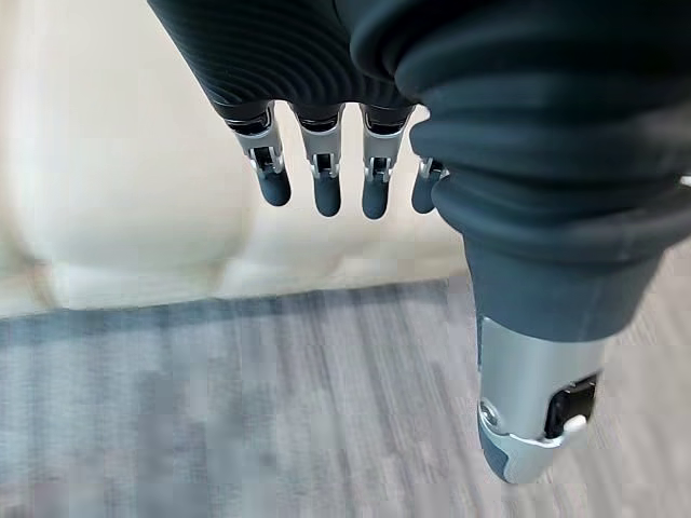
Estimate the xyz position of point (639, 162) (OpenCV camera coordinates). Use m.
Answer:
(0.039, -0.016, 0.046)

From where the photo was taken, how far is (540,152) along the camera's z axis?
0.156 ft

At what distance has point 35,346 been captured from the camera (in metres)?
0.49

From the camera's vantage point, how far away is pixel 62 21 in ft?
0.89

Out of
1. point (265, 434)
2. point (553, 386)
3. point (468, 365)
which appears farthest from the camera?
point (468, 365)

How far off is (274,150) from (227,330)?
1.788 ft

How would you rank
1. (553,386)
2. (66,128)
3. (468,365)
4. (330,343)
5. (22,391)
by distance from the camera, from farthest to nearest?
(468,365) > (330,343) > (22,391) > (66,128) > (553,386)

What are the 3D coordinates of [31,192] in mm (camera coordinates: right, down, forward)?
(-241, -65, 254)

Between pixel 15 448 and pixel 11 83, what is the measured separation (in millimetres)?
462

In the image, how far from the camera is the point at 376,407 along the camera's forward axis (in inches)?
28.45

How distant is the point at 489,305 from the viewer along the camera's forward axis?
6.9 centimetres

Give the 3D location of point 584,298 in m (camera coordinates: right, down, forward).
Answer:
(0.040, 0.003, 0.058)

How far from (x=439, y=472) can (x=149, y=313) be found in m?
0.67

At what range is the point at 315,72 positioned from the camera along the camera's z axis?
0.240 ft

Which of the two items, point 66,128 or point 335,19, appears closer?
point 335,19

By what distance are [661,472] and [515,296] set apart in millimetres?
1670

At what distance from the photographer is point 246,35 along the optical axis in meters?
0.06

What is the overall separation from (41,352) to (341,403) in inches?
19.40

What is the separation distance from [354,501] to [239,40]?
0.74 metres

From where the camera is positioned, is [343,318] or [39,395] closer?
[39,395]

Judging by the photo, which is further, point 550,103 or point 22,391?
point 22,391

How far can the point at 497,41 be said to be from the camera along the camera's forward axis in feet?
0.14

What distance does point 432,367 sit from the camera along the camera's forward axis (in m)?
0.83
